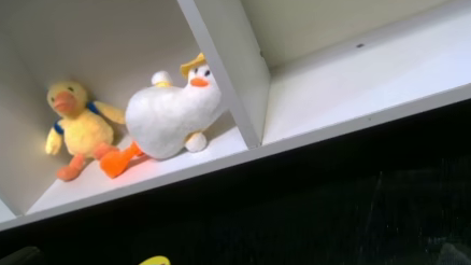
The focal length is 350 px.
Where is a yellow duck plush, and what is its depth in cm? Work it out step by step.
Position in the image: (83, 129)
Edge pixels: (50, 129), (111, 132)
Apparent size = √((111 − 50)² + (132 − 129)²) = 61 px
Real size ≈ 8.6 cm
Distance from the camera = focal length × real size ÷ apparent size = 350 × 8.6 ÷ 61 = 49.3 cm
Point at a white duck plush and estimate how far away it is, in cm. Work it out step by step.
Position in the image: (171, 112)
Edge pixels: (144, 90), (172, 155)
Apparent size = √((172 − 144)² + (155 − 90)²) = 71 px
Real size ≈ 7.3 cm
Distance from the camera = focal length × real size ÷ apparent size = 350 × 7.3 ÷ 71 = 36.0 cm
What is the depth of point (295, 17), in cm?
44.3
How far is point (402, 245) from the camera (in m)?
0.273
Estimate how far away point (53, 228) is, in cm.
57.0
